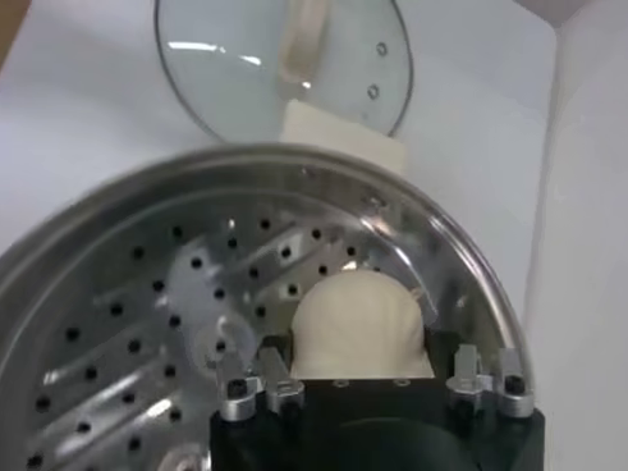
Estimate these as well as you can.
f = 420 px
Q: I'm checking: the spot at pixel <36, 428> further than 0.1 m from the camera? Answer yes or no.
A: Yes
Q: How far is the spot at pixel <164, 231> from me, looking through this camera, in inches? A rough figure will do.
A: 10 in
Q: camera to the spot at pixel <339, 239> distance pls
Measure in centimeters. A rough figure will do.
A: 29 cm
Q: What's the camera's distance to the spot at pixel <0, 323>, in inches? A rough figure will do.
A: 8 in
